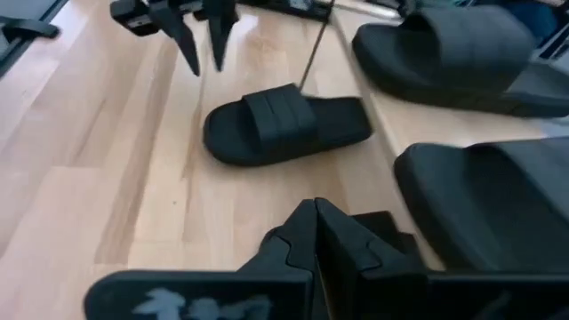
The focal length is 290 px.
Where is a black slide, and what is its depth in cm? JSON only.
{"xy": [268, 129], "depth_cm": 33.3}
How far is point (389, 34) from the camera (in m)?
0.29
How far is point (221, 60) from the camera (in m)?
0.34
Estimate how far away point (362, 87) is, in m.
0.27
